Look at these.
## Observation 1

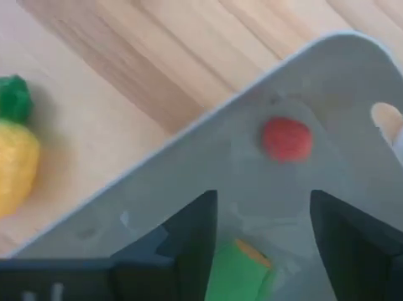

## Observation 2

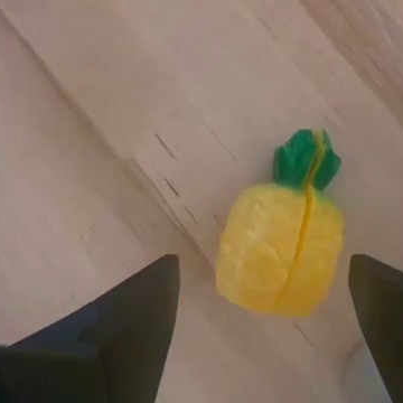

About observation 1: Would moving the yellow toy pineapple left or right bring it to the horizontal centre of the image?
Right

